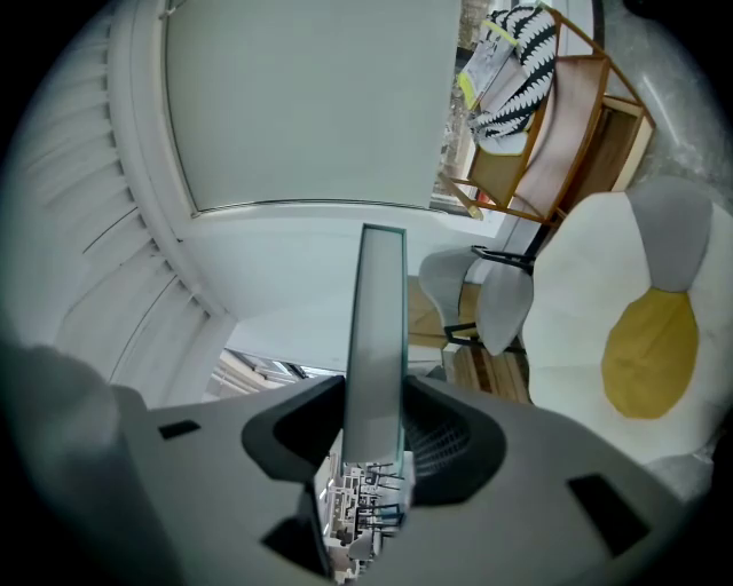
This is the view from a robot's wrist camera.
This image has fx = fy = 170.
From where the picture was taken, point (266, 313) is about 1564 mm away.
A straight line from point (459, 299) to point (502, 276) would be 309 mm long.
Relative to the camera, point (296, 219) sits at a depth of 859 mm.
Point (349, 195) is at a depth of 929 mm.
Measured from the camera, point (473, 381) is 1154 mm away.
